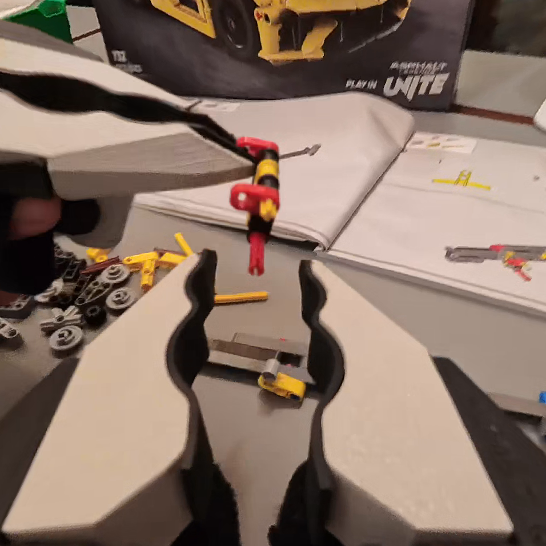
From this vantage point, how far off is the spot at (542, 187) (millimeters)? Depth: 344 millimeters.
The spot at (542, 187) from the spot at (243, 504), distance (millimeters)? The distance is about 304 millimeters.
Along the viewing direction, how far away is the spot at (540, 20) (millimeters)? It's roughly 2821 millimeters from the lens.
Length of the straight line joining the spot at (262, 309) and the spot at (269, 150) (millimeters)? ~134 millimeters
